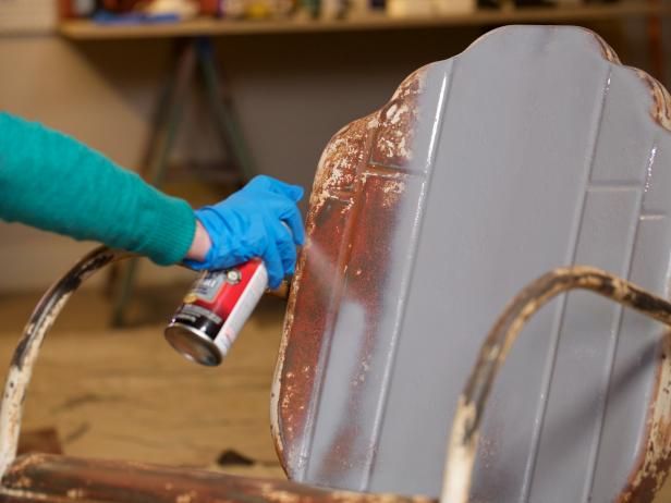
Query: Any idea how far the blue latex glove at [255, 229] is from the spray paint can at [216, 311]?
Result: around 0.4 ft
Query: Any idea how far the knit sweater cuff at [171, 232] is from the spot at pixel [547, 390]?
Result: around 1.5 ft
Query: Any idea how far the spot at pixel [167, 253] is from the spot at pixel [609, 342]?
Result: around 1.6 ft
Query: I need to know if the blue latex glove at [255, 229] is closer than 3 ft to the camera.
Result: no
